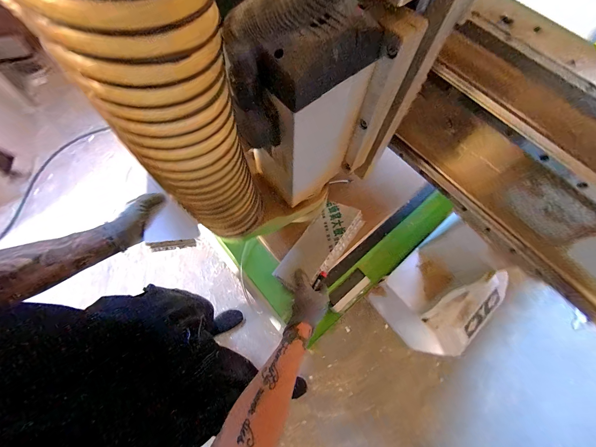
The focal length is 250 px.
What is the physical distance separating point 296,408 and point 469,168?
1.437m

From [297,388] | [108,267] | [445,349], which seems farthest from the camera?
[108,267]

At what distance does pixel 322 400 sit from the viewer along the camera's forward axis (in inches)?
53.94

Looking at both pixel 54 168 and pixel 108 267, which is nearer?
pixel 108 267

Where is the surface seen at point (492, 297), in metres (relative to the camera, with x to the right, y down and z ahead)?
(0.644, 0.244, 0.838)

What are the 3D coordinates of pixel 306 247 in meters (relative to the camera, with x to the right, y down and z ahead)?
(0.022, 0.063, 0.668)

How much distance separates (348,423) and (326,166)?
1.412 metres

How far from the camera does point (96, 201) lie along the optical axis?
187.4 cm

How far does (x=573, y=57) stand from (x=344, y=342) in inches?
55.97

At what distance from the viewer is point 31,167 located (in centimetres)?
168.1

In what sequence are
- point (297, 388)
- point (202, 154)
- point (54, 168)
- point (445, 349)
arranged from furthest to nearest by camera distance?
point (54, 168) > point (297, 388) > point (445, 349) > point (202, 154)

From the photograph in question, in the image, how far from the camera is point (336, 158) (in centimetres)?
44.4

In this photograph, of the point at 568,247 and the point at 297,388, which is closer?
the point at 568,247

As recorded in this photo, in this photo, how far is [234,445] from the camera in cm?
35.0

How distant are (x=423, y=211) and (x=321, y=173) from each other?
0.626 meters

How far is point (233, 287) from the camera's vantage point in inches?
60.52

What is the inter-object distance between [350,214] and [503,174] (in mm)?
330

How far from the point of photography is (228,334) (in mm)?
1429

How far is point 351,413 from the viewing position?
1320 millimetres

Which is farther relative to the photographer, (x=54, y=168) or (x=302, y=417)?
(x=54, y=168)

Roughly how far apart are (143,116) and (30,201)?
82.17 inches

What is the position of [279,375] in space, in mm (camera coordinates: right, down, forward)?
(-31, 255, 426)

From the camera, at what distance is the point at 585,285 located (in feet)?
1.520
